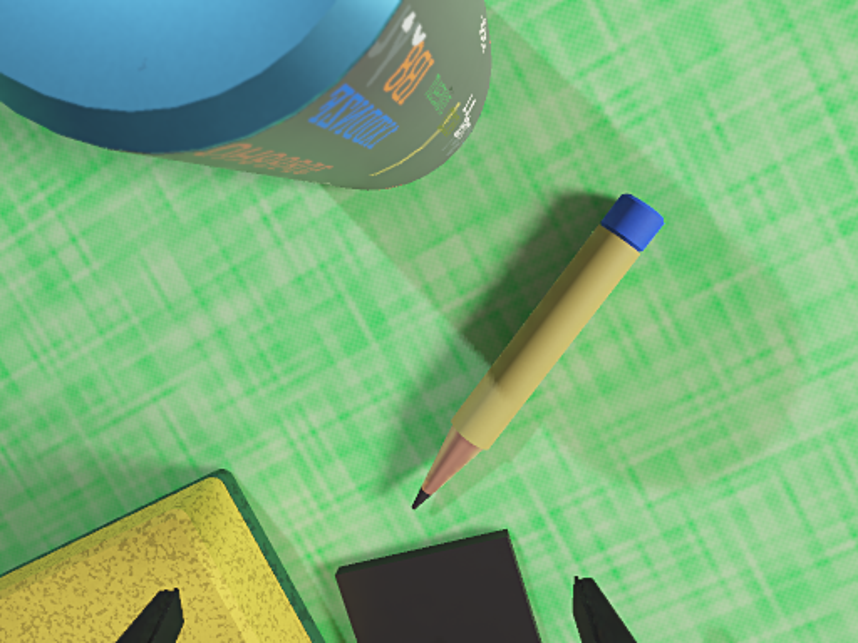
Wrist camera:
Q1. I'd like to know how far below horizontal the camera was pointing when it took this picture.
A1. 78°

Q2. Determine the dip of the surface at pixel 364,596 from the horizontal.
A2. 0°

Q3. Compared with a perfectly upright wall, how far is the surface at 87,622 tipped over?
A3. 90°

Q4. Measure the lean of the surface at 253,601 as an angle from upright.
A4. 0°

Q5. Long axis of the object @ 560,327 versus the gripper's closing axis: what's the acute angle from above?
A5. 53°

